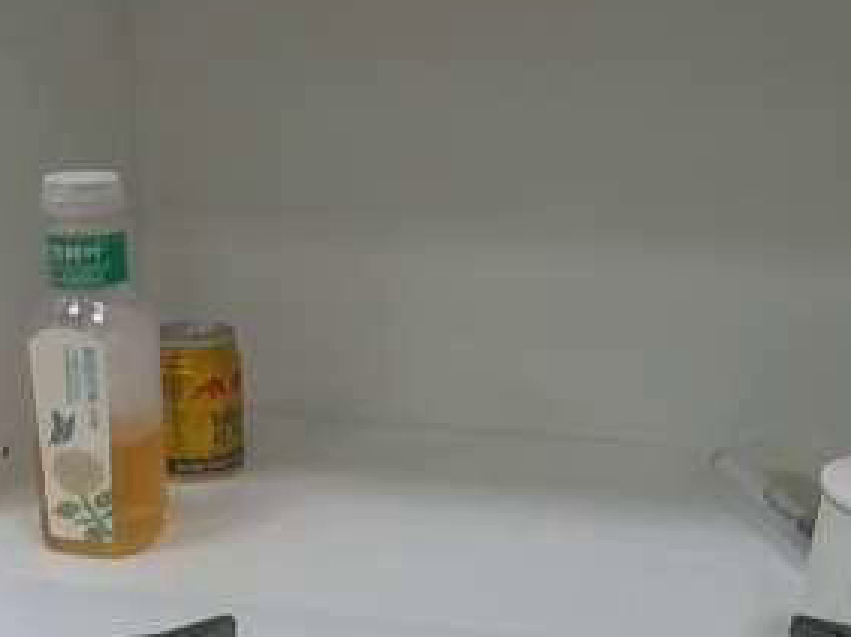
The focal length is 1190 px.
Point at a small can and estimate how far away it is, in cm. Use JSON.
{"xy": [200, 400], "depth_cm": 73.7}
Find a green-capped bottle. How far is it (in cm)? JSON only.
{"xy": [92, 366], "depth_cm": 61.2}
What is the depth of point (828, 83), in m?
0.746
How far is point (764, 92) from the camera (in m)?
0.756
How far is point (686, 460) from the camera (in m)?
0.799
